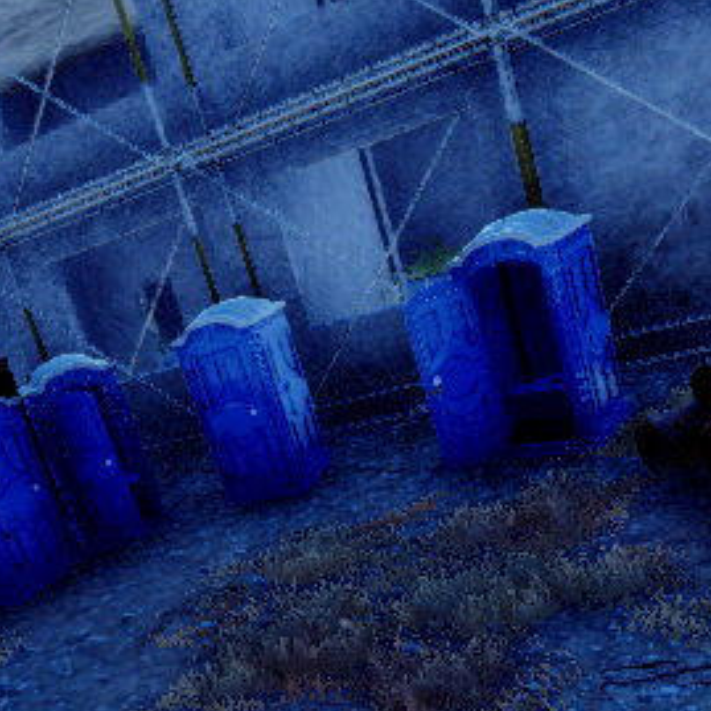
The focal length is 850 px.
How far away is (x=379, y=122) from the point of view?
12.0 m

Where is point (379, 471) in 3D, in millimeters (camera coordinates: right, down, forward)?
(231, 1466, 10354)

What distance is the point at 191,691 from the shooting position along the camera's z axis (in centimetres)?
616

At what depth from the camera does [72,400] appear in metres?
9.79

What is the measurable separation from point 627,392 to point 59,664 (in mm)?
7229

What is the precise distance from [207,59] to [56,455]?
5.96m

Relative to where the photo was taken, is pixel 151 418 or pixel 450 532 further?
pixel 151 418

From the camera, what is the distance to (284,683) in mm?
5973

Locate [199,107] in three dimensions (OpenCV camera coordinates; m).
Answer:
(-2.27, -3.38, 12.22)

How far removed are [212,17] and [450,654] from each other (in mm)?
9515

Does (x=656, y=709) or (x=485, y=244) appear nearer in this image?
(x=656, y=709)

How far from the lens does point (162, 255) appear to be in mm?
21770

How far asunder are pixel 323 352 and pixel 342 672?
290 inches

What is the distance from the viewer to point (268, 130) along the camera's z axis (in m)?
10.6

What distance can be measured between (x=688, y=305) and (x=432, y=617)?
6837mm

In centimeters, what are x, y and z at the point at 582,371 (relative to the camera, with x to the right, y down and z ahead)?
(218, 24, 897)

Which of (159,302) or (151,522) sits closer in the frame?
(151,522)

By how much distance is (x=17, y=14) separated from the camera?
16061mm

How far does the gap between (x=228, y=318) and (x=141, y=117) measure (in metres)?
4.35

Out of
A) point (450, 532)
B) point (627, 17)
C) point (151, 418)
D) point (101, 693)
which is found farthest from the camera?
point (151, 418)

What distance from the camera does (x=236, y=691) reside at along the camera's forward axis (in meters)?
5.96

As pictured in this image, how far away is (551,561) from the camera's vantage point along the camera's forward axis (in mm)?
6891

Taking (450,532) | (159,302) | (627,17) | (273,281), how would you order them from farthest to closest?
(159,302)
(273,281)
(627,17)
(450,532)
